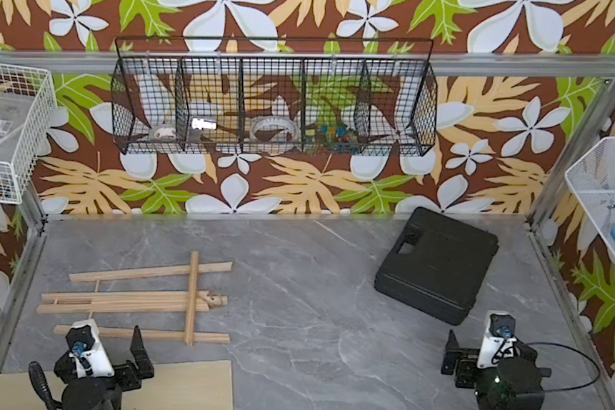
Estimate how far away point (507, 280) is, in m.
1.138
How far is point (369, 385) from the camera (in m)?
0.968
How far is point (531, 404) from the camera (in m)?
0.694
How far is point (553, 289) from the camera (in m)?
1.135
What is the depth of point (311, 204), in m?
1.247
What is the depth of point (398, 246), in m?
1.137
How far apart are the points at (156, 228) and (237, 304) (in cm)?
29.0
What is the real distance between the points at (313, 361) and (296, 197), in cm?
42.1
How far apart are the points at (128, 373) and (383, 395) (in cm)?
46.0
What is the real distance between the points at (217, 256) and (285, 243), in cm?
15.7
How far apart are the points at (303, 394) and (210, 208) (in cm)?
52.3
